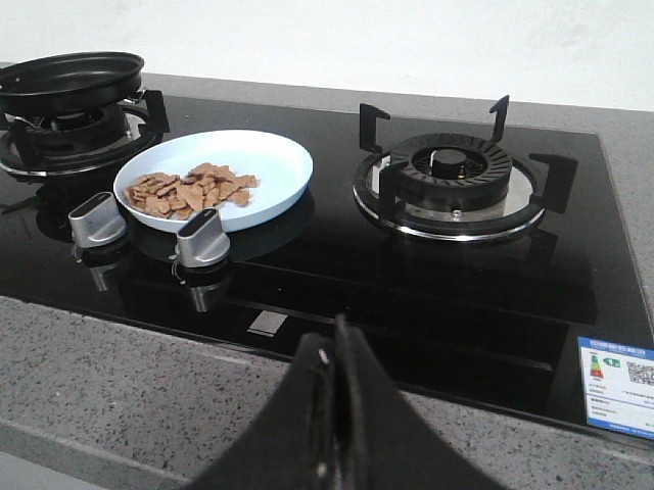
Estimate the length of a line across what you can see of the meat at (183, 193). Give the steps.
Real span ≈ 11.8 cm
Edge pixels: (131, 204), (257, 178)
Span in the image = sqrt((257 - 131)^2 + (204 - 178)^2) = 129 px
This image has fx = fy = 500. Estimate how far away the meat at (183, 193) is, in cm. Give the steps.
Depth = focal length * real span / span in the image = 500 * 11.8 / 129 = 45.7 cm
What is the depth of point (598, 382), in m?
0.294
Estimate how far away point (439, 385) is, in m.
0.298
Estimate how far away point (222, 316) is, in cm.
35.1
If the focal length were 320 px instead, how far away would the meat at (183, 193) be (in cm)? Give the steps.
Depth = focal length * real span / span in the image = 320 * 11.8 / 129 = 29.3 cm
